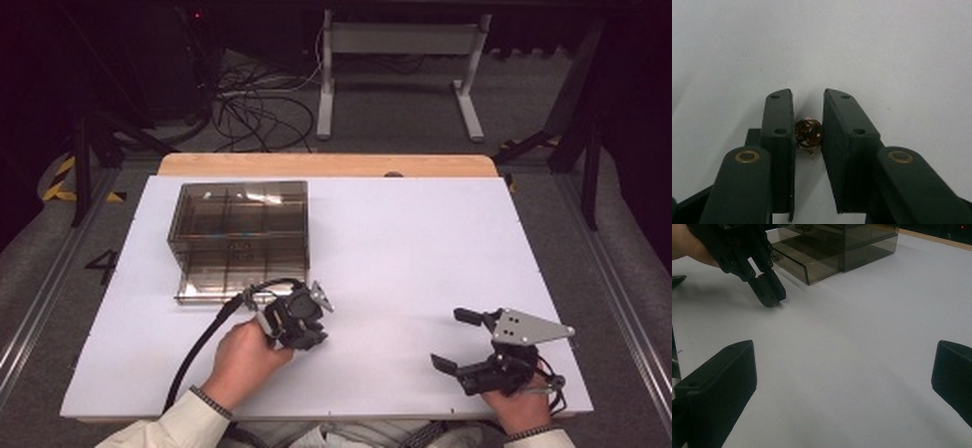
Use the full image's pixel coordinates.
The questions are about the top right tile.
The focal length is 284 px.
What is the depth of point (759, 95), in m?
0.114
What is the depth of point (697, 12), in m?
0.116
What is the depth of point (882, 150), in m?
0.077
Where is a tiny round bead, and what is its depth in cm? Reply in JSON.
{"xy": [809, 132], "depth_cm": 10.2}
